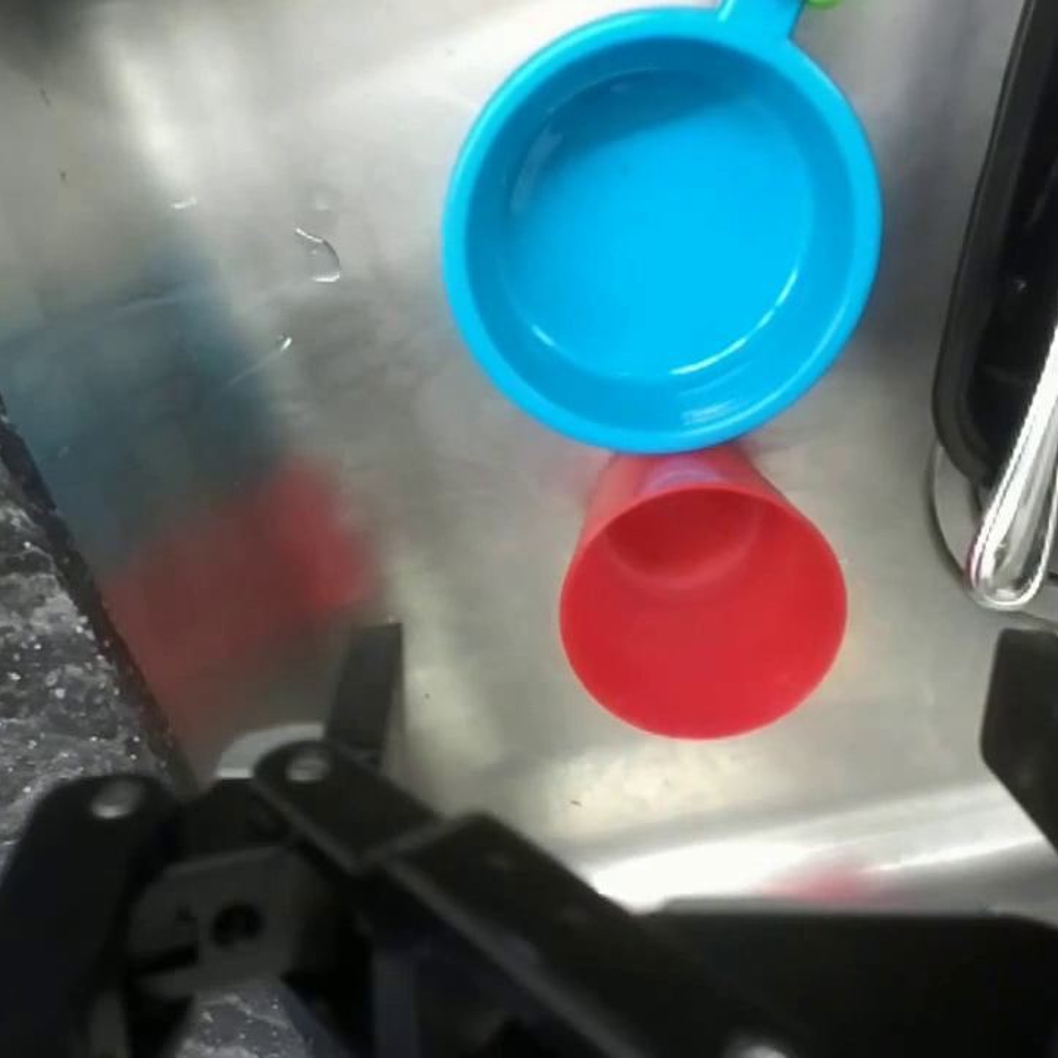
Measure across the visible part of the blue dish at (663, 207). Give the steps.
Physical size ≈ 11.5 cm
Edge pixels: (444, 258), (879, 203)
Size in pixels = √((879 − 444)² + (258 − 203)²) = 438 px
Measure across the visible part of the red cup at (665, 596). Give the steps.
Physical size ≈ 7.8 cm
Edge pixels: (559, 607), (842, 580)
Size in pixels = √((842 − 559)² + (607 − 580)²) = 284 px
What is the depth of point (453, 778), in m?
0.414
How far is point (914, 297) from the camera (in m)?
0.330
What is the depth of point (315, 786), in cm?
11.2
